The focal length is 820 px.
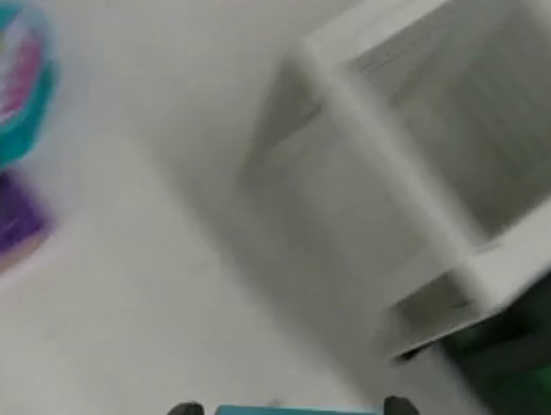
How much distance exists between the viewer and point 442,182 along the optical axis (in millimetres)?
384

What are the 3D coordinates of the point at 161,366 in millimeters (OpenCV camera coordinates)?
(-50, 70, 356)

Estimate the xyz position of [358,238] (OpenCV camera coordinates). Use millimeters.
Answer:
(32, 12, 311)

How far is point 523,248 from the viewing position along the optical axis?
26.0 cm

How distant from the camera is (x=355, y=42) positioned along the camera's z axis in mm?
272

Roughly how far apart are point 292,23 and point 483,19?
13.4cm

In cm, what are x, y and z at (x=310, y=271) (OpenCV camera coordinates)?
(1.7, 3.0, 38.1)

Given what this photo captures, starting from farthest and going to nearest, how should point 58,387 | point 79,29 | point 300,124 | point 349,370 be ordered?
1. point 79,29
2. point 349,370
3. point 58,387
4. point 300,124

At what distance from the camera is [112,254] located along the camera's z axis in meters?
0.368

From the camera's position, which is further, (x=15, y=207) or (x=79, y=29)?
(x=79, y=29)

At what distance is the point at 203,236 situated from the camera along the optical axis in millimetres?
378

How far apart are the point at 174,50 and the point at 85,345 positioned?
14.7 centimetres

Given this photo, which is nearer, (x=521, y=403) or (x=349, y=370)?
(x=521, y=403)

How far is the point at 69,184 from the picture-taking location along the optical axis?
1.231 ft

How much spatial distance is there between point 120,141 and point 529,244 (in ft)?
0.662

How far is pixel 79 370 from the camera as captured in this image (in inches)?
13.78

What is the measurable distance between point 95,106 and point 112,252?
7.0cm

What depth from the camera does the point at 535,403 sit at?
0.295 metres

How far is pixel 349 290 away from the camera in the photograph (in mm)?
380

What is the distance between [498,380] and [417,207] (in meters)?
0.102

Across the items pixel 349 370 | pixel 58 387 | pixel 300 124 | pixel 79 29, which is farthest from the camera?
pixel 79 29

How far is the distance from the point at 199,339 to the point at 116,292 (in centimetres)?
4.2

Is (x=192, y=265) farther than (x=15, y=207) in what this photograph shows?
Yes
